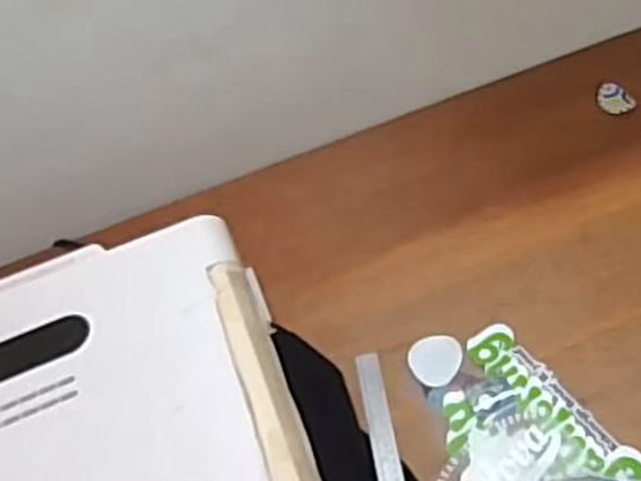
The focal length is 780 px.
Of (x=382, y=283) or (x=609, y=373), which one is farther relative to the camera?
(x=382, y=283)

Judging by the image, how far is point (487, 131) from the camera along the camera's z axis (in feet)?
3.49

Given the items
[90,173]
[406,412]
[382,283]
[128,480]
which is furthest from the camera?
[90,173]

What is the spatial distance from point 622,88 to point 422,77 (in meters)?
0.29

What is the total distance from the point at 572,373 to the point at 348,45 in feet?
1.80

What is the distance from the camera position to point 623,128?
1.02m

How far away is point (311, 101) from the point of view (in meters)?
1.11

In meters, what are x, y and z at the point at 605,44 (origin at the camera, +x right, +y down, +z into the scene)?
(0.441, -0.305, 1.132)

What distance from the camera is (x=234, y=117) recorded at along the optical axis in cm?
109.3

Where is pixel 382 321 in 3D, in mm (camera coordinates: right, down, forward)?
(76, 95, 929)

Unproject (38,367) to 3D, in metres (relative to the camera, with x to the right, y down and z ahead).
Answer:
(-0.251, 0.114, 0.776)

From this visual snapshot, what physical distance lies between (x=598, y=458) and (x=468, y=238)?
0.32 m

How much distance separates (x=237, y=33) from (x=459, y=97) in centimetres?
33.2

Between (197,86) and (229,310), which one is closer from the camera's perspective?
(229,310)

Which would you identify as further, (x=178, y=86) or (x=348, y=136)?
(x=348, y=136)

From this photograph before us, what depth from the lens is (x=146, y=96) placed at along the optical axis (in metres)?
1.03

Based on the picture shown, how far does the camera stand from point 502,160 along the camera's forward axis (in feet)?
3.38

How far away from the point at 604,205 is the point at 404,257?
0.873 feet

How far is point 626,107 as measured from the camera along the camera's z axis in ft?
3.37

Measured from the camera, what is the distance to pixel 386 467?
2.697 ft

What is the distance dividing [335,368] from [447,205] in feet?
0.88

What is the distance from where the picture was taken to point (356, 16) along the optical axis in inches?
42.24

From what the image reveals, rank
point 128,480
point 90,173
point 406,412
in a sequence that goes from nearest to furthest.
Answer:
point 128,480
point 406,412
point 90,173
